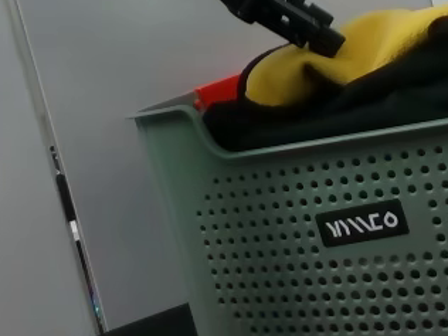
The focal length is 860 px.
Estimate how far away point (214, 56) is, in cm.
78.2
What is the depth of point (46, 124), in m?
0.72
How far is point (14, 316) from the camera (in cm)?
70.8
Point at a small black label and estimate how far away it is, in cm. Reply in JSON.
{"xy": [370, 221], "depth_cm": 50.6}
